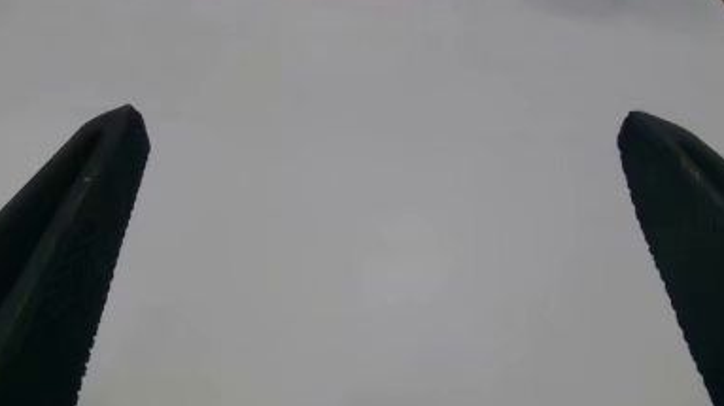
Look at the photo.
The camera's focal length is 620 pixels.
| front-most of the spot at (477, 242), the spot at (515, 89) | the spot at (477, 242) |
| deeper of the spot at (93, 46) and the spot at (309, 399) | the spot at (93, 46) |
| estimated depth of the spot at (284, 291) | 26 centimetres |
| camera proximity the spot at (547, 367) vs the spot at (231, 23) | the spot at (547, 367) |
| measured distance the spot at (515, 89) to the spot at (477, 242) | 13 centimetres |
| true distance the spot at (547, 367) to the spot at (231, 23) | 28 centimetres |
